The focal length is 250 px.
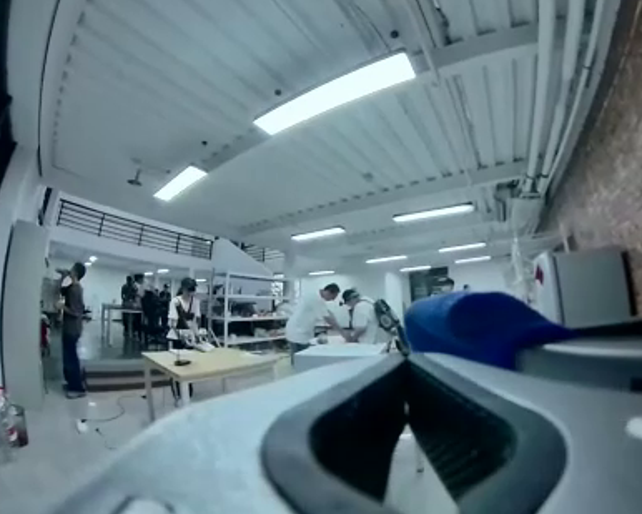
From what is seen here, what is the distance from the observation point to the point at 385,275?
5067 millimetres

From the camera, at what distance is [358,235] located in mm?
4513

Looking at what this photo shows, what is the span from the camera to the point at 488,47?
0.948 m

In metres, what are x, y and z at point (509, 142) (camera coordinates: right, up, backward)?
(1.937, 1.223, -1.956)

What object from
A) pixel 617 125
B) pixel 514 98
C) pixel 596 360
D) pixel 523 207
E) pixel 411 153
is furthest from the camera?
pixel 523 207

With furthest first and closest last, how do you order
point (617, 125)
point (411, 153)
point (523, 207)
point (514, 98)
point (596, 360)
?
point (523, 207)
point (411, 153)
point (514, 98)
point (617, 125)
point (596, 360)

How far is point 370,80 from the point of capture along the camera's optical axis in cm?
118.8

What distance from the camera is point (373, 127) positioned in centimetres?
209.2

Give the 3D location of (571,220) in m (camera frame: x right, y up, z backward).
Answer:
(2.613, 0.343, -1.771)

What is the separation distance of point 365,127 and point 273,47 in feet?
3.515

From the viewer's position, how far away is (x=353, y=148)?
8.131 ft

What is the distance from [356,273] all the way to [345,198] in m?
2.066

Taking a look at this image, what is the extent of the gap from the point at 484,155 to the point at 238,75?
2.589 m

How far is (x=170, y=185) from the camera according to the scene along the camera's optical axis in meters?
2.680

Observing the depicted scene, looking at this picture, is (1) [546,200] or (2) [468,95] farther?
(1) [546,200]

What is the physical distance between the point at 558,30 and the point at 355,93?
4.320 ft

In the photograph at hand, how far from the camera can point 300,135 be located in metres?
2.316

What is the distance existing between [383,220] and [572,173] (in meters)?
2.868

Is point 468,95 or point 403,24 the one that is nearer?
point 403,24

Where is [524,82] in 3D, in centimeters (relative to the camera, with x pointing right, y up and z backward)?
(148.7, 136.6, -121.3)

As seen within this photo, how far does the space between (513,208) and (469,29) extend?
2837mm

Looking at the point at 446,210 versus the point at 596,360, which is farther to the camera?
the point at 446,210

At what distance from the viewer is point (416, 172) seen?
2815 millimetres
